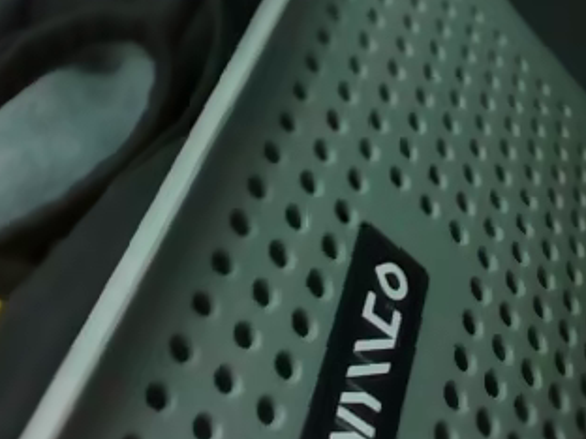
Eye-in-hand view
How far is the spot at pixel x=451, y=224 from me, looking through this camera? 0.26 m
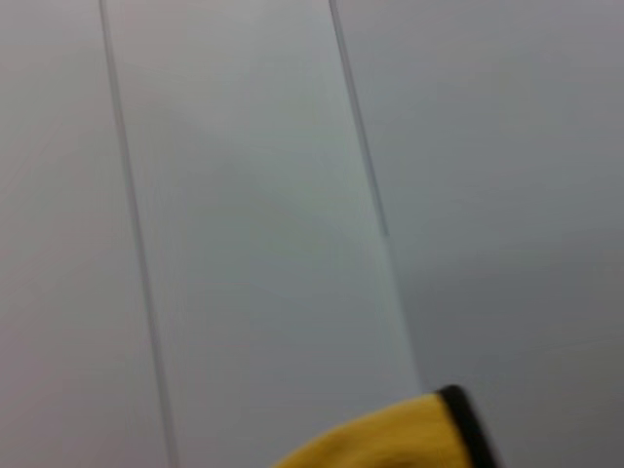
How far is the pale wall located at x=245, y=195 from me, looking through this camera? 0.58 m
